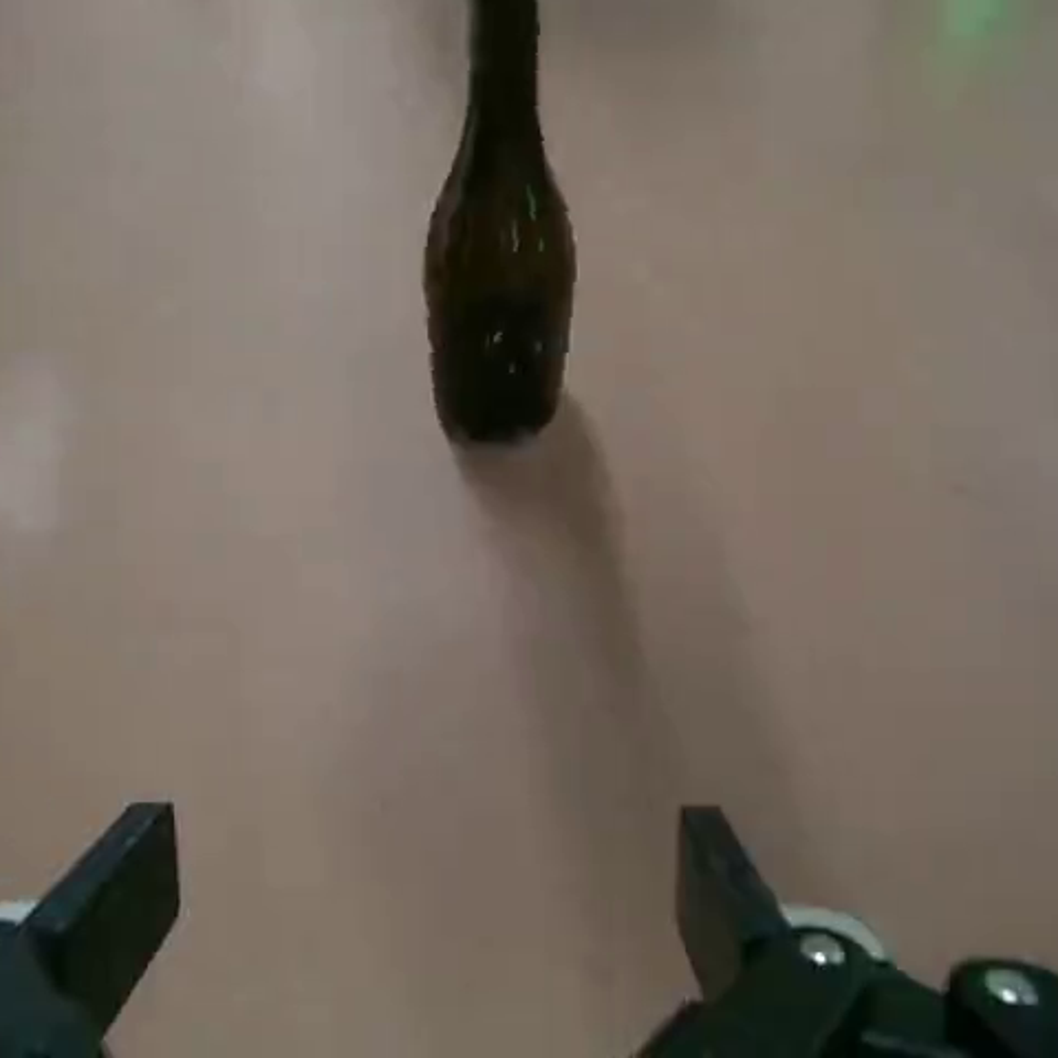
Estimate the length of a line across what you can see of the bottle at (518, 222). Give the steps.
Physical size ~ 7.4 cm
Opposite edges: (430, 222), (569, 222)
Apparent size = 569 - 430 = 139 px
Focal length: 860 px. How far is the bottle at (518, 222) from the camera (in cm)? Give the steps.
Distance = focal length * physical size / apparent size = 860 * 7.4 / 139 = 45.8 cm
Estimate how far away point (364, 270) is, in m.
0.634
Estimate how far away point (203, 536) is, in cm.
53.5
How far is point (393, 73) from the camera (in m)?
0.734
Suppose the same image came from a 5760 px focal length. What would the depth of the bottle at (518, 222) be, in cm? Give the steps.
Distance = focal length * physical size / apparent size = 5760 * 7.4 / 139 = 306.6 cm
